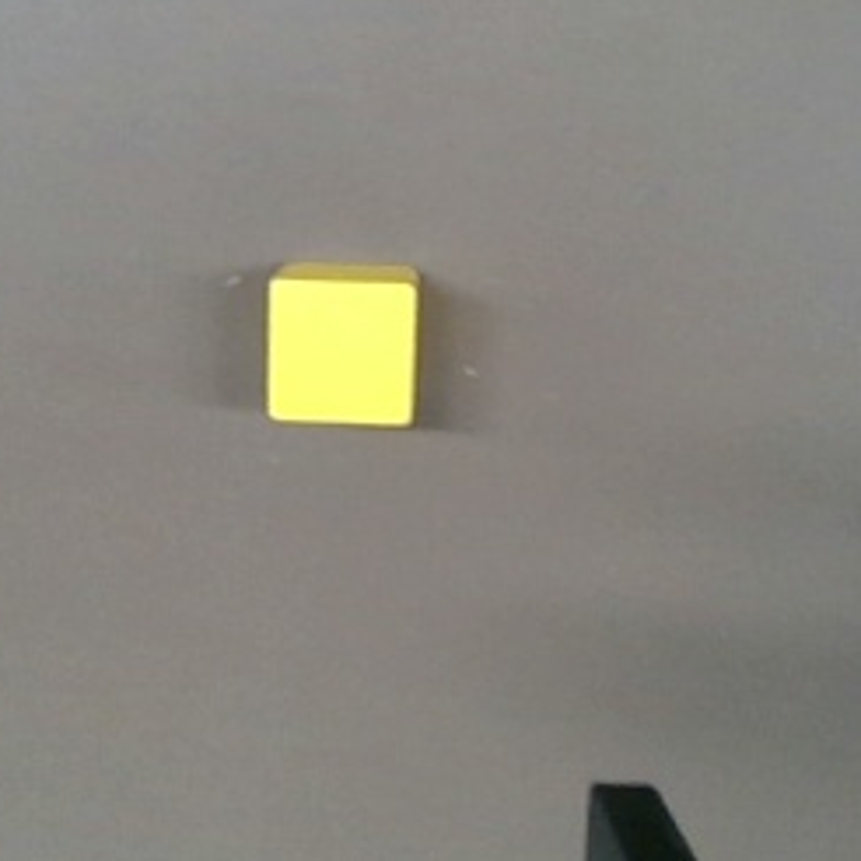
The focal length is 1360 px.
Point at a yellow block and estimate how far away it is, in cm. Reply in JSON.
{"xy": [341, 320], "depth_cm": 48.4}
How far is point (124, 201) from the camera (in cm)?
51.9
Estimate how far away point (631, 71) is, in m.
0.489
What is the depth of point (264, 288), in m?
0.518
